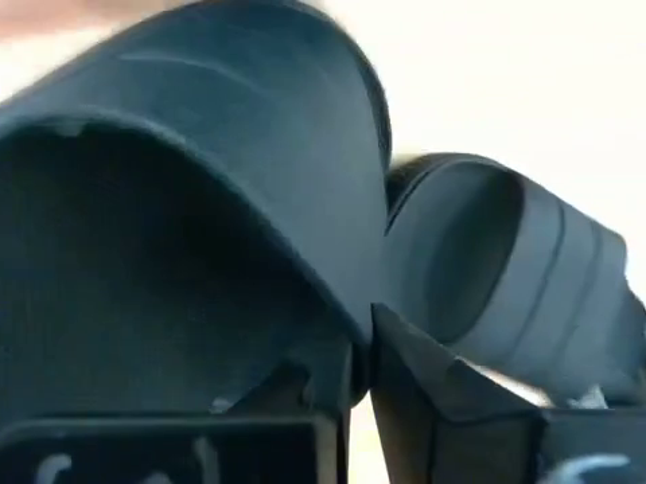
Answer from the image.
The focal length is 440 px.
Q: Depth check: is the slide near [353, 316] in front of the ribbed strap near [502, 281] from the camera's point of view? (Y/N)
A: Y
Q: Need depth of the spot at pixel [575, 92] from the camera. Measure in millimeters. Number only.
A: 256
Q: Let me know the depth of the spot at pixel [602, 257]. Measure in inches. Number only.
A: 8.2
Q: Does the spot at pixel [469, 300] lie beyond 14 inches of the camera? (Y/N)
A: N
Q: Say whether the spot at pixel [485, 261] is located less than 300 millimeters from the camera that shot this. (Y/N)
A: Y
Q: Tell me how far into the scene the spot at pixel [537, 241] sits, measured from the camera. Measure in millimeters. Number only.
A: 191
